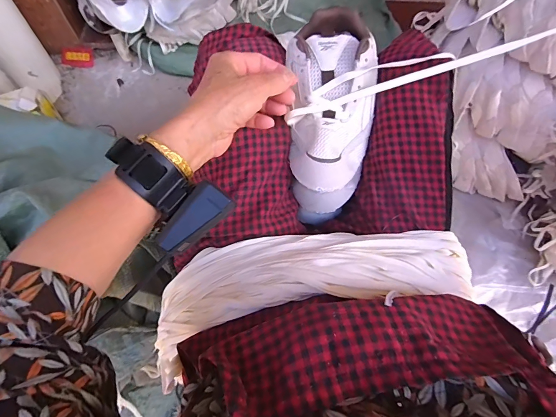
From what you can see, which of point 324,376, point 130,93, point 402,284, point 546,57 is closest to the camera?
point 324,376

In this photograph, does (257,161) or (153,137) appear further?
(257,161)

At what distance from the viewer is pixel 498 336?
0.810 feet

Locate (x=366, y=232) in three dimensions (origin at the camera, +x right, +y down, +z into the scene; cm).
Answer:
(11.0, 3.0, 40.0)

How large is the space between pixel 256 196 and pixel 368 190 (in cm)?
14.3

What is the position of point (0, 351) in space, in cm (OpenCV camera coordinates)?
(-17.0, 8.8, 19.3)

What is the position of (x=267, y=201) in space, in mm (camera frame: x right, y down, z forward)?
(-12, -8, 394)

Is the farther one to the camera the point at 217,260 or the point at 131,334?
the point at 131,334

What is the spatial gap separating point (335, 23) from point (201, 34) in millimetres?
576

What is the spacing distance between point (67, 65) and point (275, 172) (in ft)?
2.83

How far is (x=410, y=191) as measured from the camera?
39.0cm

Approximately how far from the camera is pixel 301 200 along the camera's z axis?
1.429ft

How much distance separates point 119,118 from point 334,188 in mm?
741

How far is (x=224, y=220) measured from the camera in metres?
0.38

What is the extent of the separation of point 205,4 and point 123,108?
349mm

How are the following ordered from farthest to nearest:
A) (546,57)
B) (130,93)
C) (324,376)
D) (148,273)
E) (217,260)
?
(130,93), (546,57), (148,273), (217,260), (324,376)

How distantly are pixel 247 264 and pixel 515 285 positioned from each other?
728mm

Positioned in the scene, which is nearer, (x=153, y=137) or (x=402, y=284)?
(x=153, y=137)

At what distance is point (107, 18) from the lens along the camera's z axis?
740 mm

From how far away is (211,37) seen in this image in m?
0.42

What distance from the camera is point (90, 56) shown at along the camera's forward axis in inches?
36.54

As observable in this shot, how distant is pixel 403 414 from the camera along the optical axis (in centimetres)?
19.0

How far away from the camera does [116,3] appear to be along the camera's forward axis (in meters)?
0.77
